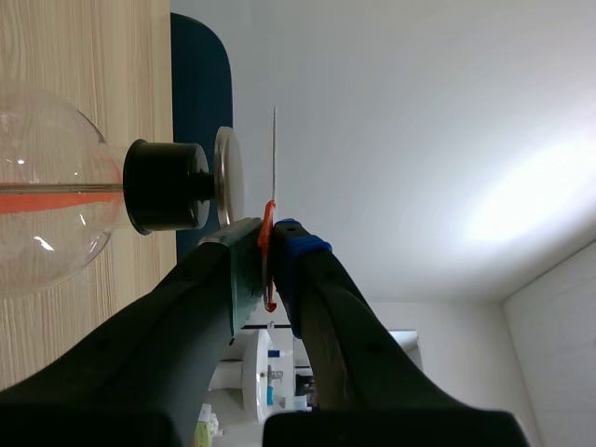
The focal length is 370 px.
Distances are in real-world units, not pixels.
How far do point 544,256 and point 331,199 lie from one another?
140.0cm

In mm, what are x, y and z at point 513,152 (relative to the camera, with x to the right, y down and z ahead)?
(808, -267, 1384)

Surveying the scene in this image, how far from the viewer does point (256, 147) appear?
53.72 inches

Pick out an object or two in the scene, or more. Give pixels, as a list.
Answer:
- plate [275, 153]

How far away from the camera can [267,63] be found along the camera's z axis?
108.5cm

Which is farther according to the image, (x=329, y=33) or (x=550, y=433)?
(x=550, y=433)

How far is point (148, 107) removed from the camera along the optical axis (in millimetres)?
442

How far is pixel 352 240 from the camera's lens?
6.368 ft

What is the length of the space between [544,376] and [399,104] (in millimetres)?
2113

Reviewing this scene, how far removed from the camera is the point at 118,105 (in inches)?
14.51

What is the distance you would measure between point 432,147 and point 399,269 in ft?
3.449

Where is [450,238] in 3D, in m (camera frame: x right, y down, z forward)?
(0.778, 0.092, 1.923)

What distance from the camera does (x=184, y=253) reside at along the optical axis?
1.869 feet

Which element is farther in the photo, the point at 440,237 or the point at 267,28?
the point at 440,237

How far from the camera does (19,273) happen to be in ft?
0.439

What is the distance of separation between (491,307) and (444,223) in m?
1.315

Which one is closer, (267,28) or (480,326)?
(267,28)

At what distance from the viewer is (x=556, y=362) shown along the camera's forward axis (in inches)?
85.57
